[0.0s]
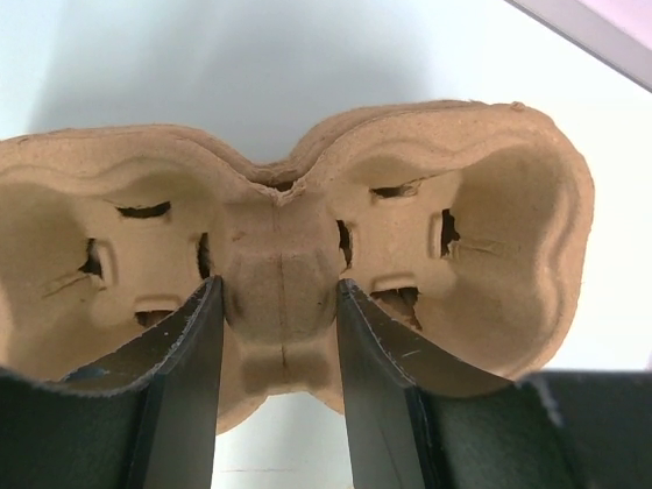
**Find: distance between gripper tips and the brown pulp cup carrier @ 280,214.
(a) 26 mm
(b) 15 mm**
a

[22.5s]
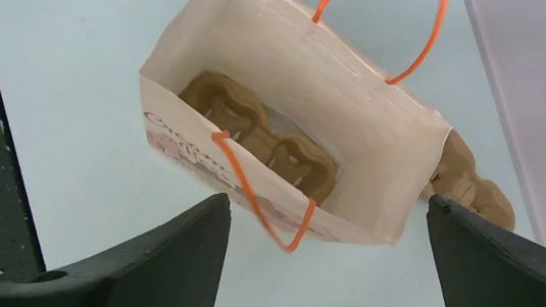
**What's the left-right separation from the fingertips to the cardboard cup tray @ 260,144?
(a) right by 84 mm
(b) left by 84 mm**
b

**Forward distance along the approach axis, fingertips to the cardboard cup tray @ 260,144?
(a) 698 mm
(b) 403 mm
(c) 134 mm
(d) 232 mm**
d

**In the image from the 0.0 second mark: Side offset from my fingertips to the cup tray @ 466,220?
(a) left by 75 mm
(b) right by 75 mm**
b

